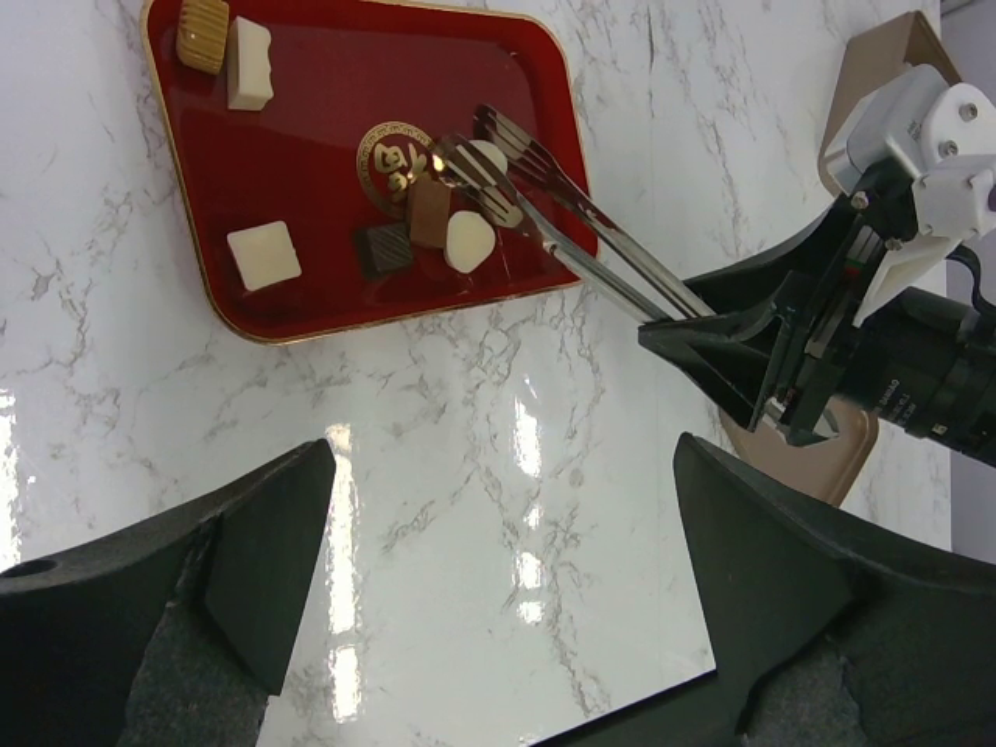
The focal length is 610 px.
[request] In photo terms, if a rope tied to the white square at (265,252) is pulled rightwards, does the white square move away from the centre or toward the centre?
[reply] toward the centre
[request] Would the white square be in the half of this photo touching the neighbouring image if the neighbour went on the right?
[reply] no
